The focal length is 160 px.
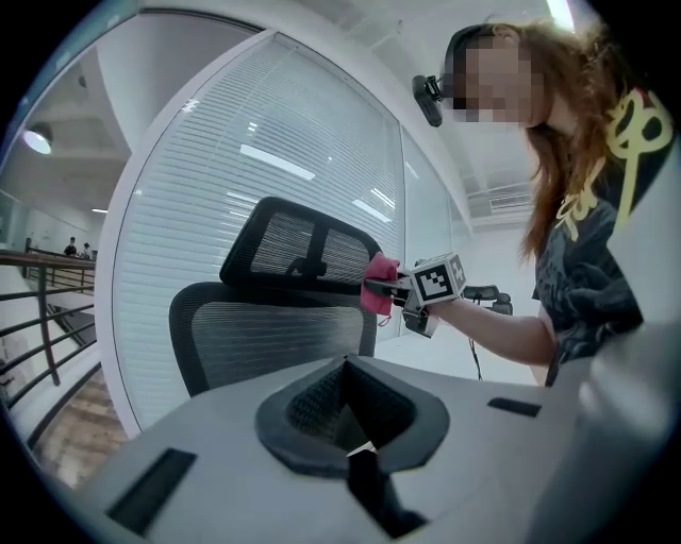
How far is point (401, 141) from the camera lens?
0.944 metres

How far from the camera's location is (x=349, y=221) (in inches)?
24.99

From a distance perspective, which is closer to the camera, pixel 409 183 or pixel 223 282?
pixel 223 282

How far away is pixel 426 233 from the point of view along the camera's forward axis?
1.094 metres

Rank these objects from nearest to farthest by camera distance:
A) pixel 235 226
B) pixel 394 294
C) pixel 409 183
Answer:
pixel 394 294 → pixel 235 226 → pixel 409 183

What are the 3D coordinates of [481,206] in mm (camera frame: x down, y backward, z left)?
(-1503, -2779, -3114)

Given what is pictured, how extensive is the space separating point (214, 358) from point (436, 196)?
189.0 cm

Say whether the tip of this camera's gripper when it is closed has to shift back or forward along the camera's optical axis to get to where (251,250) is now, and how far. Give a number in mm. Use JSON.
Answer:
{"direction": "forward", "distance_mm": 117}

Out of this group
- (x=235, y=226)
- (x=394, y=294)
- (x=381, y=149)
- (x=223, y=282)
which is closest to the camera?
(x=223, y=282)

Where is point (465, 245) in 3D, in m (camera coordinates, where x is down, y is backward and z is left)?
(-0.470, -2.329, -2.097)

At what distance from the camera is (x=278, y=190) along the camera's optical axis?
0.449 metres

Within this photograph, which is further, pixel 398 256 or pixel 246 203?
pixel 398 256

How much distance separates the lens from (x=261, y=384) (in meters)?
0.069

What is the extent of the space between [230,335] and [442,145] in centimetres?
318.4

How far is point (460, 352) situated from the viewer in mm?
557

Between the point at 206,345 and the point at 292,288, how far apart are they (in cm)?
20.7

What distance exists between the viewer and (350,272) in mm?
388

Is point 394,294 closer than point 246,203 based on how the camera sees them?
Yes

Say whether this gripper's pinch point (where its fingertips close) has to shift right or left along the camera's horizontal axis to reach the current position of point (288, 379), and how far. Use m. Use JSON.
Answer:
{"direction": "left", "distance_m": 0.037}

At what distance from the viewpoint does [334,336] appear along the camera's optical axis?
45.4 cm

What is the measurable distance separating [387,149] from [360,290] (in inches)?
39.18

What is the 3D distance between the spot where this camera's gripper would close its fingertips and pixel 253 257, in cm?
21.0

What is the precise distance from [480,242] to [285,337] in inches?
169.50

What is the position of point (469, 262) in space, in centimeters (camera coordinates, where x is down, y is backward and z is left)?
(-20.2, -261.3, -244.6)

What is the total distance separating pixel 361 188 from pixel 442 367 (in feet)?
2.580

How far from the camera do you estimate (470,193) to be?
9.222 feet

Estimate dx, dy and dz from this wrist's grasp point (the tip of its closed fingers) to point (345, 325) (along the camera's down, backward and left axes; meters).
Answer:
(0.109, -0.373, -0.001)
